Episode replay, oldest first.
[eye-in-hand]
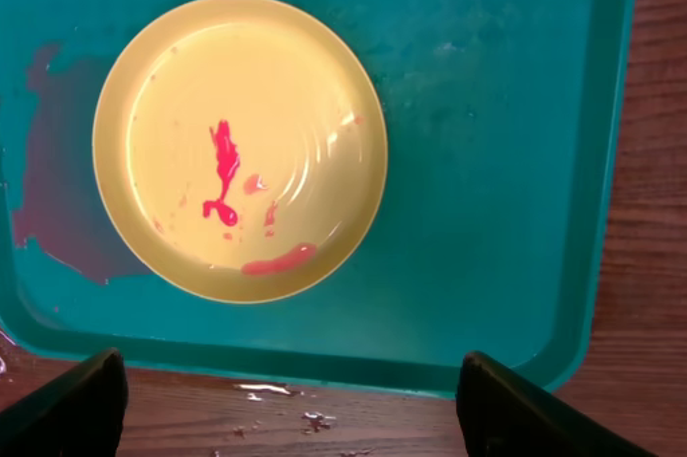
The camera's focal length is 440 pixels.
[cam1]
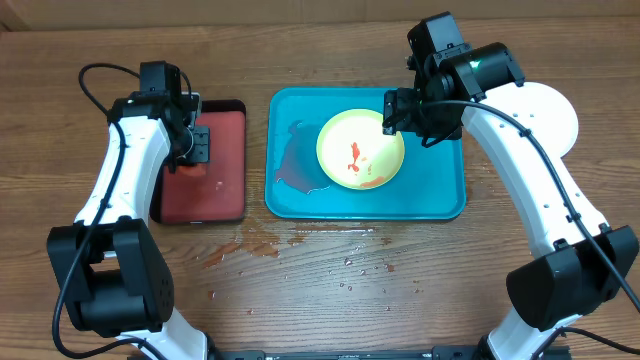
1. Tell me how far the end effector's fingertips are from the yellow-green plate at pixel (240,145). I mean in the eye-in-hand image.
The gap is 20.6 centimetres.
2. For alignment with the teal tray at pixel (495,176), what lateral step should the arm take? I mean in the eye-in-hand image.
Maybe 12.1 centimetres to the right.
